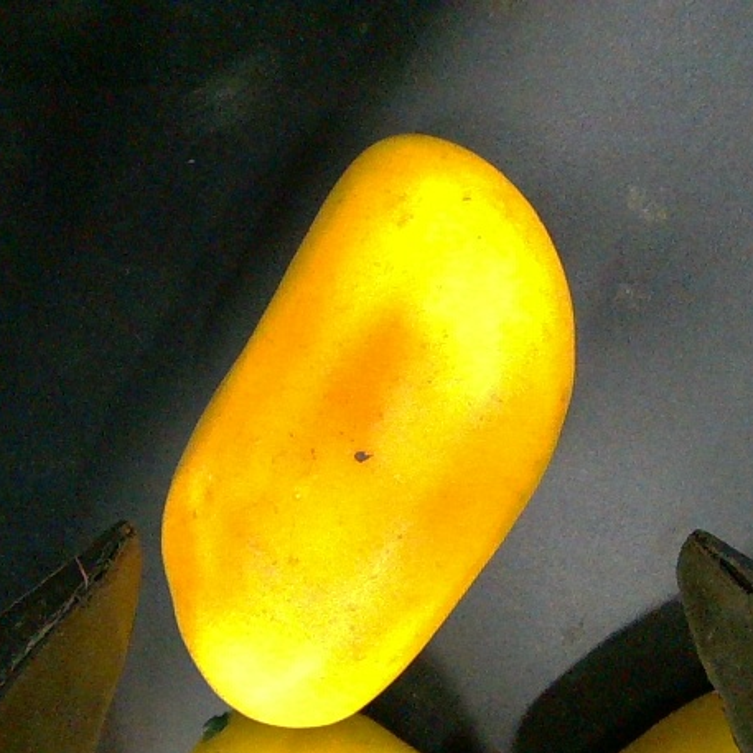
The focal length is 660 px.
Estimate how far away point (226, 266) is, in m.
0.15
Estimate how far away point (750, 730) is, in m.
0.09
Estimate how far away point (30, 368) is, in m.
0.17
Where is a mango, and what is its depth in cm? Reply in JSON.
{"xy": [371, 411], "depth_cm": 10.6}
